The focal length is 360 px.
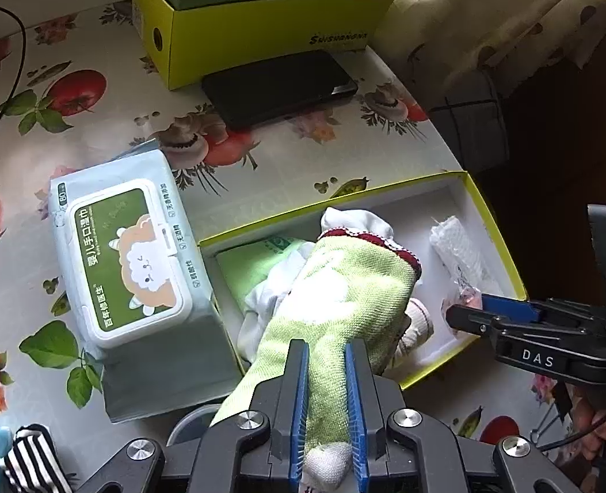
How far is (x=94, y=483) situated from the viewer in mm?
53

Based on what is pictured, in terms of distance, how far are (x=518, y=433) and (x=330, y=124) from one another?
1.297 feet

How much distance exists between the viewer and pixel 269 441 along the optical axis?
0.076m

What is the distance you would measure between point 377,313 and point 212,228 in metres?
0.183

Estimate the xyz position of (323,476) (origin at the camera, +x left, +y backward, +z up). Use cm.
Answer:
(-0.6, -10.0, -7.6)

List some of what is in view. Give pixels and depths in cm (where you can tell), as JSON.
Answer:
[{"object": "yellow carton", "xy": [256, 24], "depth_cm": 29.6}, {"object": "striped sock", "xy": [35, 473]}, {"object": "green sock", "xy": [354, 300], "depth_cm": 13.7}, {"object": "yellow-rimmed open box", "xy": [492, 231], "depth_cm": 33.6}, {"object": "cable", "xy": [5, 104]}, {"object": "black flat case", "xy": [279, 87], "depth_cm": 34.5}]

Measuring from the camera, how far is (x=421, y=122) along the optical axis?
400 millimetres

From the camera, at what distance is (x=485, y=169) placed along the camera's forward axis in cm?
71.9

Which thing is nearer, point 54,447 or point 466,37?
point 54,447

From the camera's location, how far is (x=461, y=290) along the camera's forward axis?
0.301m

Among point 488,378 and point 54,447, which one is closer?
point 54,447

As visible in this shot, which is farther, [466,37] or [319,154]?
[466,37]

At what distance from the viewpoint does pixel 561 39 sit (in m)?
0.557

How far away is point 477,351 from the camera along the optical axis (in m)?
0.314

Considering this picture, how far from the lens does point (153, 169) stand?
0.718 feet

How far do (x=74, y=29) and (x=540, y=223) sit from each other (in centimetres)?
117.6

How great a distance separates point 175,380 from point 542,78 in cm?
105.1

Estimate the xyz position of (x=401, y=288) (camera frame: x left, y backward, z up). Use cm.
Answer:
(-4.1, -14.3, -1.7)
